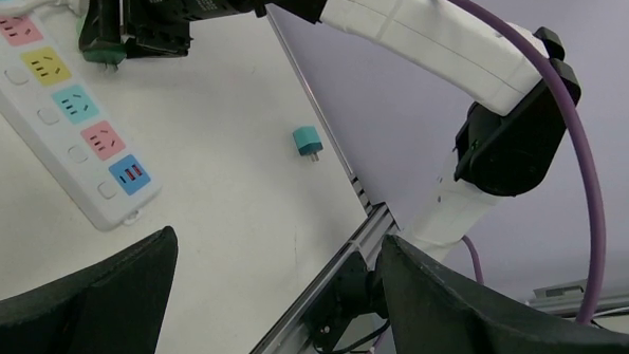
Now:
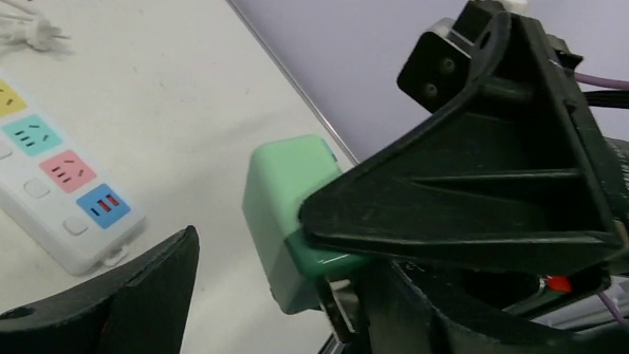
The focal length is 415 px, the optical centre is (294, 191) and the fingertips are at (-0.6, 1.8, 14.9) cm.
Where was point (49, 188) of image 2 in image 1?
[87, 155]
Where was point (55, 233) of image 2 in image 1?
[91, 195]
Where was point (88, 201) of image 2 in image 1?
[117, 169]
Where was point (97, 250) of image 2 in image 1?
[122, 214]
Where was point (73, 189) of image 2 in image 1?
[106, 157]
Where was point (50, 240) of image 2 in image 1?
[86, 201]
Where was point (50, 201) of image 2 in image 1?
[88, 166]
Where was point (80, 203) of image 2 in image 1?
[112, 170]
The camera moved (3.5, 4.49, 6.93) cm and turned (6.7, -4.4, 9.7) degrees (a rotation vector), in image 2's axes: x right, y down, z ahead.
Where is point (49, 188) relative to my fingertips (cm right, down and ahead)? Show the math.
Match in image 1: (87, 155)
Lens distortion: small
With the camera's turn undone = (87, 155) rotated by (-6.7, 4.4, -9.7) degrees = (126, 235)
Disparity in x = 126 − 49 = 77 px
Pixels from centre = 126 − 294 = -168 px
Depth = (focal length × move right − pixels from centre × move ahead) / disparity = (415 × 3.5 − (-168) × 6.93) / 77 = (1452.5 − (-1164.24)) / 77 = 2616.74 / 77 = 34.0 cm
Right of the camera ≈ -20.4 cm
Down from the camera ≈ -0.3 cm
Offset = (right, down, depth) − fingertips = (-20.4, -0.3, 34.0) − (-0.6, 1.8, 14.9) = (-19.8, -2.1, 19.1) cm
Between the fingers? no
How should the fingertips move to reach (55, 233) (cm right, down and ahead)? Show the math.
Match in image 1: (91, 195)
Lens distortion: small
With the camera's turn undone = (91, 195) rotated by (-6.7, 4.4, -9.7) degrees = (134, 274)
Disparity in x = 134 − 55 = 79 px
Pixels from centre = 134 − 294 = -160 px
Depth = (focal length × move right − pixels from centre × move ahead) / disparity = (415 × 3.5 − (-160) × 6.93) / 79 = (1452.5 − (-1108.8)) / 79 = 2561.3 / 79 = 32.4 cm
Right of the camera ≈ -18.9 cm
Down from the camera ≈ 3.2 cm
Offset = (right, down, depth) − fingertips = (-18.9, 3.2, 32.4) − (-0.6, 1.8, 14.9) = (-18.3, 1.4, 17.5) cm
Between the fingers? no
